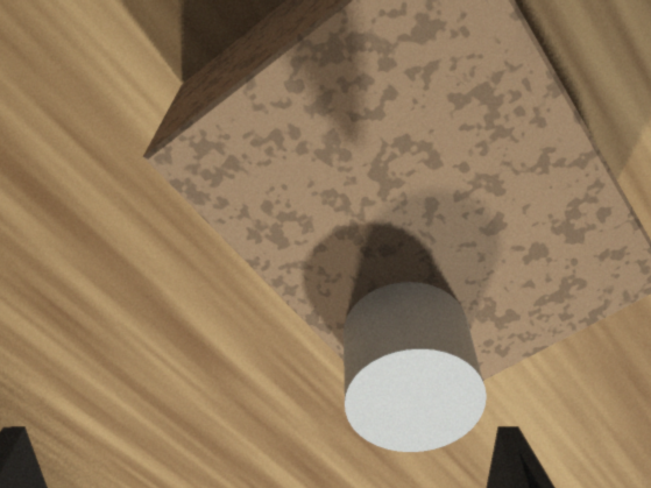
required lateral move for the box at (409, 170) = right
approach-axis distance from the jaw tips to the cylinder = 29 millimeters
the cylinder lateral position vs fingertips = right by 23 millimeters
the point at (121, 396) lateral side vs the fingertips = left
